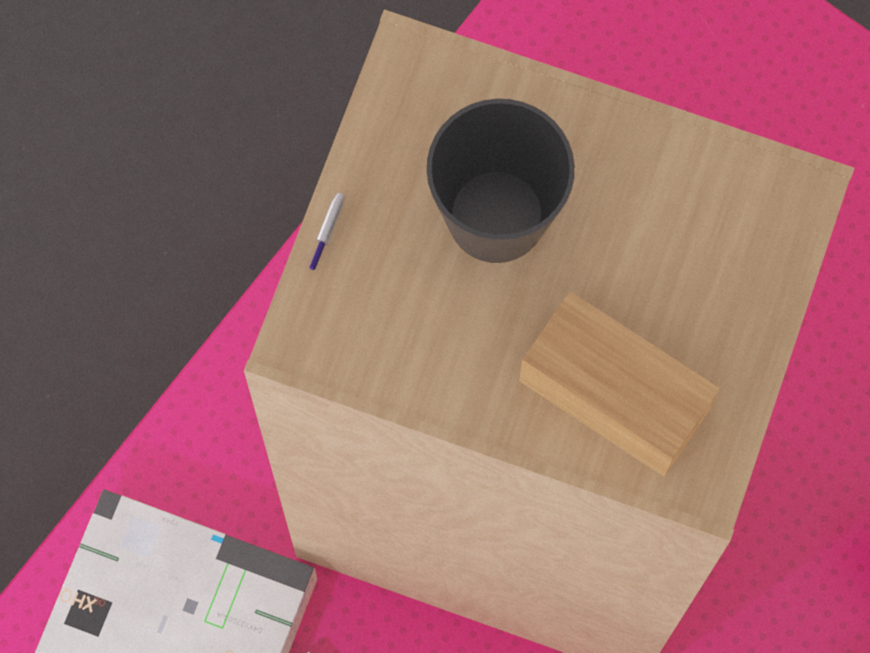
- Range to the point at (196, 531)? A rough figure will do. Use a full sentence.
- The point at (196, 531) lies at roughly 2.1 m from the camera.
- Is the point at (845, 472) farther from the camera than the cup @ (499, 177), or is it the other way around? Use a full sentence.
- For the point at (845, 472) versus the cup @ (499, 177), the deeper object is the point at (845, 472).
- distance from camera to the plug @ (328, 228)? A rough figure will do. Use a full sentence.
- The scene depth at the plug @ (328, 228) is 1.6 m.
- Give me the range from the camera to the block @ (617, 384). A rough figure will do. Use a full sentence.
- From the look of it, the block @ (617, 384) is 1.5 m from the camera.
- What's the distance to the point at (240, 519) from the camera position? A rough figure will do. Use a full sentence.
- The estimated depth of the point at (240, 519) from the camera is 2.2 m.
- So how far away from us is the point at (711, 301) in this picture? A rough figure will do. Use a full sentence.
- The picture puts the point at (711, 301) at a depth of 1.6 m.
